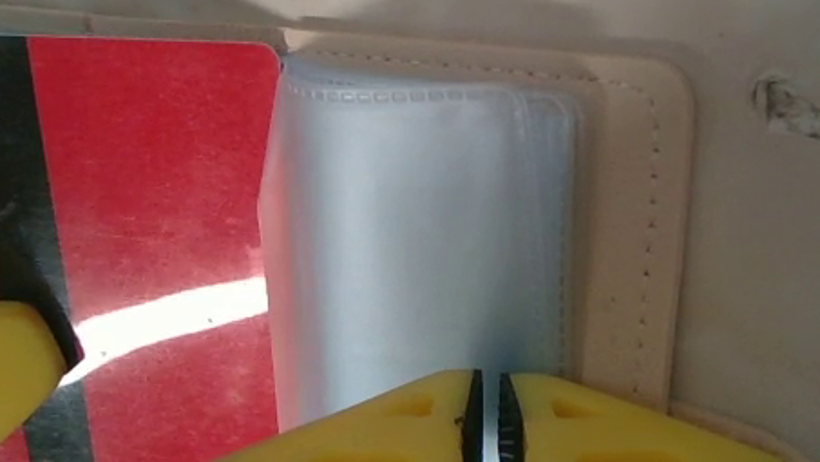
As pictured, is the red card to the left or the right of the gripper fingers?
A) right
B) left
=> B
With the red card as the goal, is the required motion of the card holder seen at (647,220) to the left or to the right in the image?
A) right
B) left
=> B
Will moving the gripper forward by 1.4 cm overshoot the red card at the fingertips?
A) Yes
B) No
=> B
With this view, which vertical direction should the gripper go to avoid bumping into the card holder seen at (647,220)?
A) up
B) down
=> B
